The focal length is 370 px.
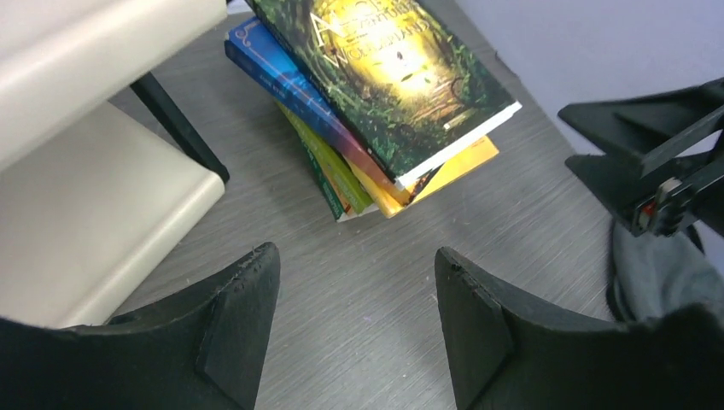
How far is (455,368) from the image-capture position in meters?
0.114

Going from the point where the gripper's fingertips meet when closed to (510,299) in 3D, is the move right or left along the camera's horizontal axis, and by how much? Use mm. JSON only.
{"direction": "right", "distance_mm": 38}

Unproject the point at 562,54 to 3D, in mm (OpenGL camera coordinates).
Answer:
(316, 241, -576)

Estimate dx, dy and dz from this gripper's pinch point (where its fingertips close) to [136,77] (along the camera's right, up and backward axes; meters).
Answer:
(-0.092, 0.072, -0.004)

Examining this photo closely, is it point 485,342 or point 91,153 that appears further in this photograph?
point 91,153

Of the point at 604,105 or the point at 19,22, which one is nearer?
the point at 19,22

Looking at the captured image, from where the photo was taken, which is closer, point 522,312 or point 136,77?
point 522,312

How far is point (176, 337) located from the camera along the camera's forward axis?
66 mm

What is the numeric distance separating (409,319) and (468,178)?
20.9 centimetres

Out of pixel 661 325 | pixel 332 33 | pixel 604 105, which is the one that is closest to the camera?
pixel 661 325

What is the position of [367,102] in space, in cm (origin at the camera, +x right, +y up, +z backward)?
(0.5, 8.4, -29.5)

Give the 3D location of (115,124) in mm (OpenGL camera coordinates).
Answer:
(-223, 76, -331)

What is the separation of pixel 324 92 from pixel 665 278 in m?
0.492

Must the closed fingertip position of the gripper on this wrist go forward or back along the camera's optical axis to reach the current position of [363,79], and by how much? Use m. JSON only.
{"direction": "forward", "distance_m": 0.153}

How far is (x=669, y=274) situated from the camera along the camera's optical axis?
47.1 cm

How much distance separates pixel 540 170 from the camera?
53.9 centimetres

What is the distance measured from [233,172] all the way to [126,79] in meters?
0.233

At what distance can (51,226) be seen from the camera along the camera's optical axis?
282 millimetres

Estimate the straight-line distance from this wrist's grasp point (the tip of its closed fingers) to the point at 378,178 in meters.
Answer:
0.160

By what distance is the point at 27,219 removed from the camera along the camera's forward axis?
0.279 meters

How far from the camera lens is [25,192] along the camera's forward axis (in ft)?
0.939

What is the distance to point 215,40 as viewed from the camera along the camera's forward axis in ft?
1.453

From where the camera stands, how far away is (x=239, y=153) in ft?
1.279

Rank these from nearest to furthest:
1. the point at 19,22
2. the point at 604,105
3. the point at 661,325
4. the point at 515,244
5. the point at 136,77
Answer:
the point at 661,325
the point at 19,22
the point at 136,77
the point at 604,105
the point at 515,244

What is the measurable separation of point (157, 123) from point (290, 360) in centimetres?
26.8

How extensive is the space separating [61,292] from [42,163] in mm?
112
